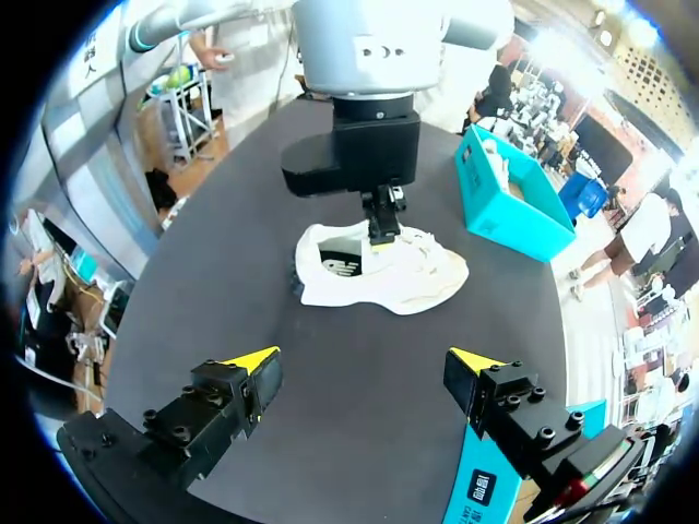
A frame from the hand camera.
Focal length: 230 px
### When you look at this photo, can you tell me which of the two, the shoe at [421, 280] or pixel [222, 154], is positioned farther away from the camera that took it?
Pixel [222, 154] is further.

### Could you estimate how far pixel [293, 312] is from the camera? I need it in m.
Pixel [293, 312] sits about 0.334 metres away.

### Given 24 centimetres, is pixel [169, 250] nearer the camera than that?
No

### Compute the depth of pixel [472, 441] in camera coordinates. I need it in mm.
It's about 257 millimetres away.

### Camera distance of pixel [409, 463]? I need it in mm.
Looks like 248 millimetres.

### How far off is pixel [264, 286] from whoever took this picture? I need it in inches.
Somewhere near 13.5 inches.

